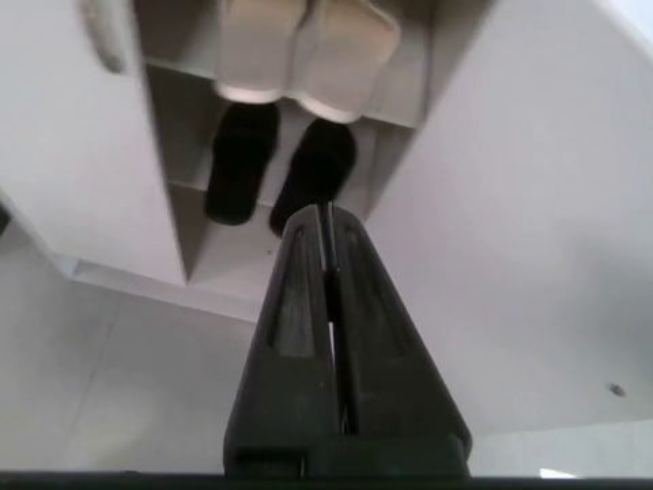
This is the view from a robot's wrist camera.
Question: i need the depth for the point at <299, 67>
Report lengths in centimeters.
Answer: The depth is 48.4 centimeters.

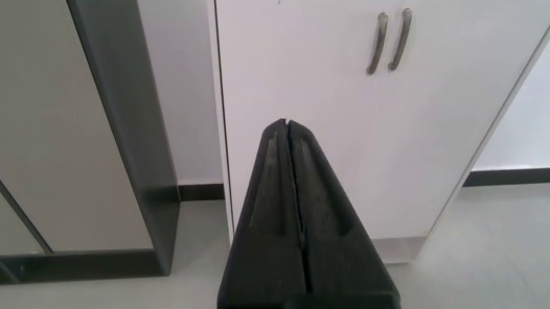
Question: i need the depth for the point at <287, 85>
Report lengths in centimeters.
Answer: The depth is 50.9 centimeters.

